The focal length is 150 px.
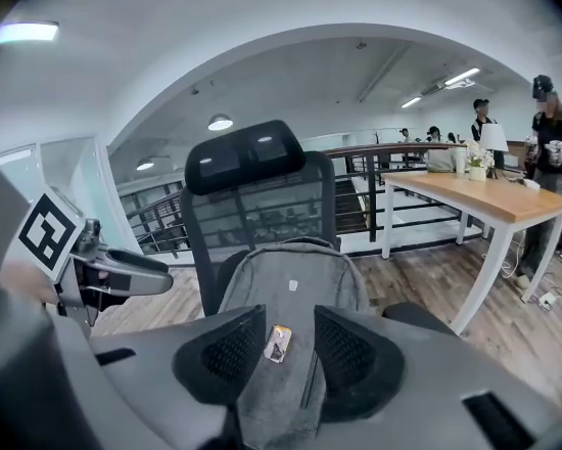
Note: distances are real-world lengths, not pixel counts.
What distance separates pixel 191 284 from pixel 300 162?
1.695 metres

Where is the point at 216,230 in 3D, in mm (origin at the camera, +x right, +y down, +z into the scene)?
(-199, 16, 454)

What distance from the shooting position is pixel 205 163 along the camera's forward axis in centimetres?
40.7

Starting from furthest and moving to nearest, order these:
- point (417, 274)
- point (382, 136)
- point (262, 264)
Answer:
point (382, 136)
point (417, 274)
point (262, 264)

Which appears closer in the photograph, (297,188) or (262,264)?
(262,264)

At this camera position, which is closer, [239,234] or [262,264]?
[262,264]

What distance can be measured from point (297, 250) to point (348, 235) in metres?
1.305

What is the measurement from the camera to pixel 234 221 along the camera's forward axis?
45.2 cm

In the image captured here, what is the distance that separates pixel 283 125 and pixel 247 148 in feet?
0.381

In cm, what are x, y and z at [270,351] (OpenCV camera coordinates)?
(-2.3, 24.0, 24.1)

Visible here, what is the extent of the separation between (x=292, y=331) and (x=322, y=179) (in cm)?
39.0

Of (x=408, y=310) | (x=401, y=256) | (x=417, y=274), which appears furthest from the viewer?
(x=401, y=256)

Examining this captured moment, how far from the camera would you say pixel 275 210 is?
440 millimetres

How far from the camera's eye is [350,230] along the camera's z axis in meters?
1.411

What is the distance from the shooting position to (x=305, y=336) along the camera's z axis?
246 millimetres

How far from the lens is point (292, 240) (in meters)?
0.384

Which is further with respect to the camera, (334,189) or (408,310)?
(334,189)

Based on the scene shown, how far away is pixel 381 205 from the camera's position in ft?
4.176

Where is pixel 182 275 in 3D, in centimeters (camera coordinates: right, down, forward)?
(-124.2, 62.0, 169.8)

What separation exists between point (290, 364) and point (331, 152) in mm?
1292

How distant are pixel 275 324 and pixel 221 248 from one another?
0.271 m

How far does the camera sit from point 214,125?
8.298 ft

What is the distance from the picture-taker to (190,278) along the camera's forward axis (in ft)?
5.216
